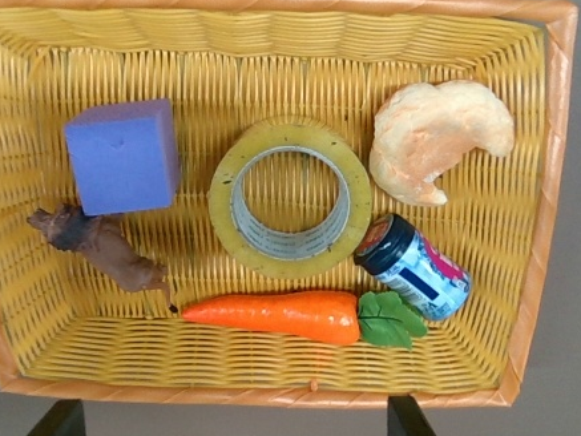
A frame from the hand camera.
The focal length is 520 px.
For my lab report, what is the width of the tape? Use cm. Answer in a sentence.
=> I'd put it at 10.9 cm.
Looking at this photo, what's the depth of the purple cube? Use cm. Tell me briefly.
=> Roughly 32.7 cm.
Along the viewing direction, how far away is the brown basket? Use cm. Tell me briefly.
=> Depth: 35.4 cm.
